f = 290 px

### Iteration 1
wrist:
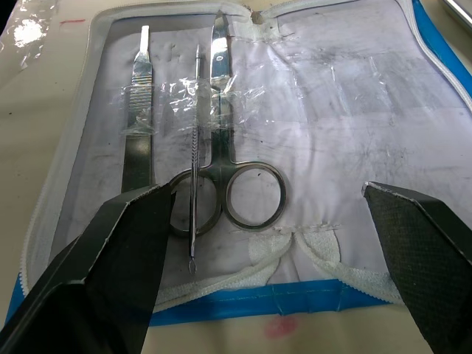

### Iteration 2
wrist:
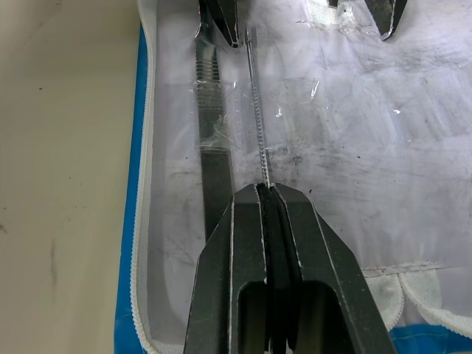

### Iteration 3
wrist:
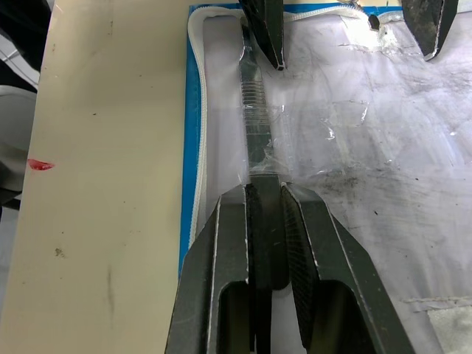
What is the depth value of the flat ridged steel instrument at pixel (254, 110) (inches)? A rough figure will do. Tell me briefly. 4 inches or so.
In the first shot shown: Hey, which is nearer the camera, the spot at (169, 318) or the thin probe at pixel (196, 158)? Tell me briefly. the spot at (169, 318)
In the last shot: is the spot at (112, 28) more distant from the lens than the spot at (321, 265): Yes
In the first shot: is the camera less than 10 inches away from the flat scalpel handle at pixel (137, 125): Yes
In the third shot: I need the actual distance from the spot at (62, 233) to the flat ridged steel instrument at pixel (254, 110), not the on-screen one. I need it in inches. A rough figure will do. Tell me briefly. roughly 3 inches
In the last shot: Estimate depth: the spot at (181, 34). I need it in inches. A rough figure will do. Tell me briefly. Close to 5 inches.
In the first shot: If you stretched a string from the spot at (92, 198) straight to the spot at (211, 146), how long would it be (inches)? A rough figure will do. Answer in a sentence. My estimate is 2 inches.
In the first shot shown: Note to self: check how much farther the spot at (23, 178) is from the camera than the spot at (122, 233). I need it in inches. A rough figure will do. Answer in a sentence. I'd say 2 inches.
